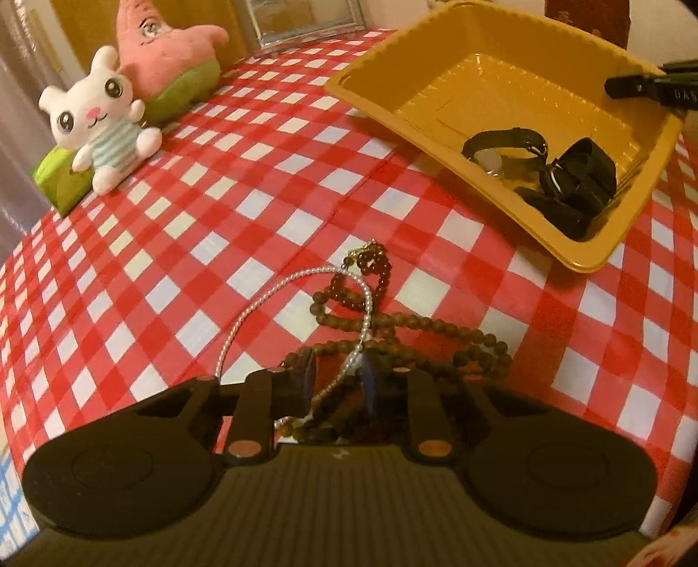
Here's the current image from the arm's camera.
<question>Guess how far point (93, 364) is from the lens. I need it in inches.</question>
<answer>That's 7.9 inches.</answer>
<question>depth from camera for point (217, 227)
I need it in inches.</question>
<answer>10.3 inches.</answer>
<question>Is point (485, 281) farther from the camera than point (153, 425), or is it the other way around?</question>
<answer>Point (485, 281) is farther.</answer>
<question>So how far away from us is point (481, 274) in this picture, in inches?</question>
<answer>Depth: 7.6 inches.</answer>
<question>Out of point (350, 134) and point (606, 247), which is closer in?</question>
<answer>point (606, 247)</answer>
